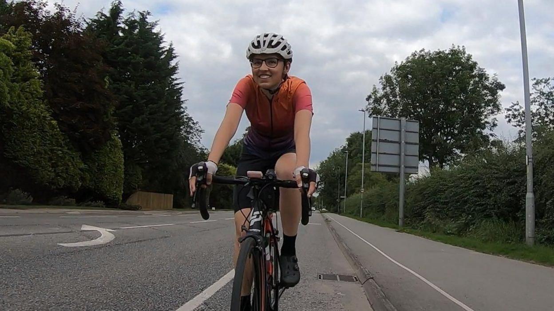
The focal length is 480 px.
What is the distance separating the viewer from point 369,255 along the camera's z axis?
33.6 ft

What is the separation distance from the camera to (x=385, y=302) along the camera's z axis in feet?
16.4

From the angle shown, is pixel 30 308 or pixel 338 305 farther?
pixel 338 305

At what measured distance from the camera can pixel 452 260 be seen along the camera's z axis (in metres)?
9.51

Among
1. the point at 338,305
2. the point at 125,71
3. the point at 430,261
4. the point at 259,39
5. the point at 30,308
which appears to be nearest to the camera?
the point at 259,39

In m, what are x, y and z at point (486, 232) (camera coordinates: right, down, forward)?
(6.37, 2.35, 14.61)

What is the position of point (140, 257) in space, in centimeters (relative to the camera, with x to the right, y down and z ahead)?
(-211, 157, 741)

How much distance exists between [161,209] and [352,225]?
76.2 ft

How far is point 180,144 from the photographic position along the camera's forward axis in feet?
129

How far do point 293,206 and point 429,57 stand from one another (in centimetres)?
4027

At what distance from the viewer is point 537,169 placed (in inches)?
493

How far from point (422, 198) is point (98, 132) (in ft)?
62.4

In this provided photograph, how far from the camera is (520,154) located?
14.1 m

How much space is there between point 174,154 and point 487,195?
27.7 m

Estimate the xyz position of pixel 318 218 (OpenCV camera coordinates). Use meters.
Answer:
(3.50, 5.28, 40.50)

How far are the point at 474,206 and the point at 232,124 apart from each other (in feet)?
49.5

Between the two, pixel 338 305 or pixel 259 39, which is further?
pixel 338 305

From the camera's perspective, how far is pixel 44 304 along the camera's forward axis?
4.06 meters

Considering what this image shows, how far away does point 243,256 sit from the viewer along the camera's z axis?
2.56m

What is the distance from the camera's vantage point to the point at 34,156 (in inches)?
961

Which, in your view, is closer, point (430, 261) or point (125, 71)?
point (430, 261)

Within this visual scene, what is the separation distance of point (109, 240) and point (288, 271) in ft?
23.0

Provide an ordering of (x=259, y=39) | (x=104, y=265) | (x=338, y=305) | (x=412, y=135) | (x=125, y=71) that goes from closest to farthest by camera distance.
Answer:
1. (x=259, y=39)
2. (x=338, y=305)
3. (x=104, y=265)
4. (x=412, y=135)
5. (x=125, y=71)
